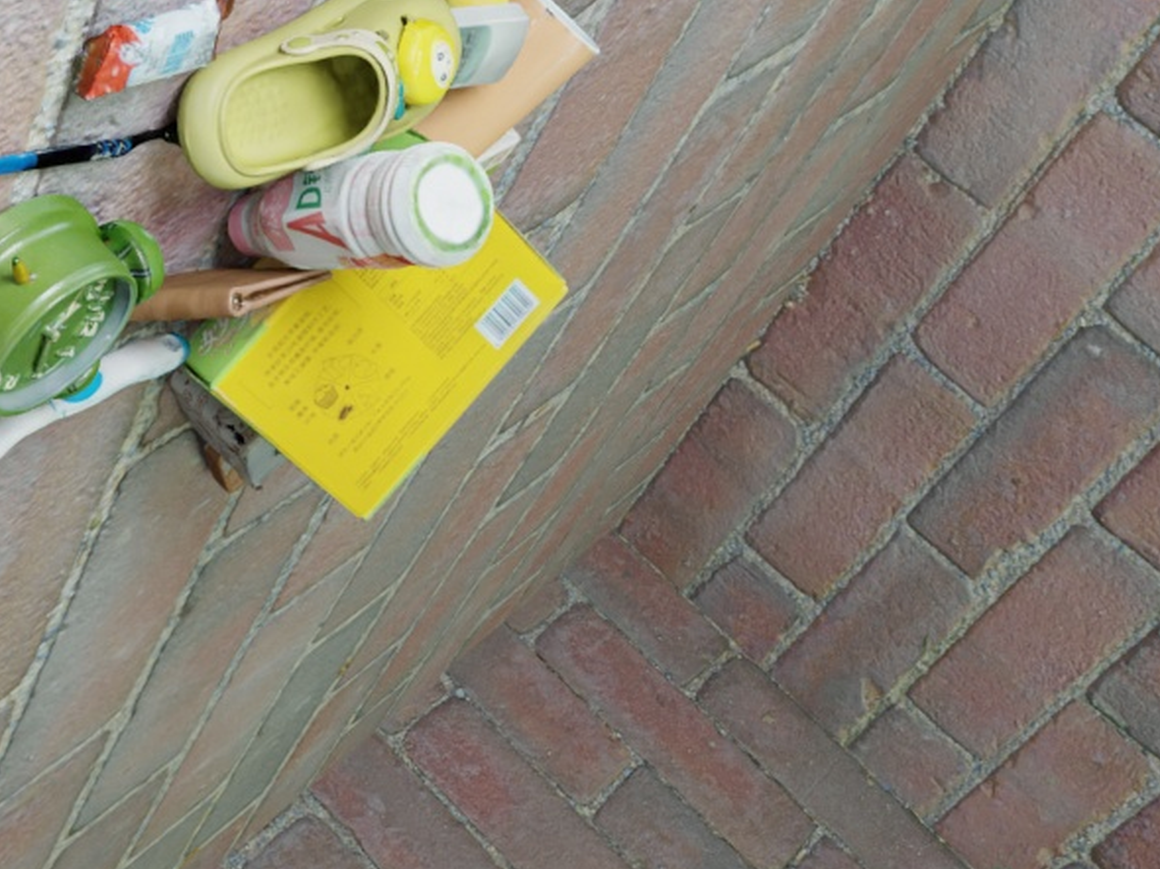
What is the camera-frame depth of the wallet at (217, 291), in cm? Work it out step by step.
Edge pixels: (131, 320), (326, 276)
True size across the view: about 11.8 cm
Apparent size = sqrt((326 - 131)^2 + (320 - 276)^2) = 200 px
Focal length: about 1800 px
Depth = focal length * true size / apparent size = 1800 * 11.8 / 200 = 106.2 cm
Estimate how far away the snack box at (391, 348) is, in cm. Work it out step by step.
Edge pixels: (190, 427), (566, 284)
True size across the view: about 26.1 cm
Apparent size = sqrt((566 - 190)^2 + (427 - 284)^2) = 402 px
Depth = focal length * true size / apparent size = 1800 * 26.1 / 402 = 116.9 cm
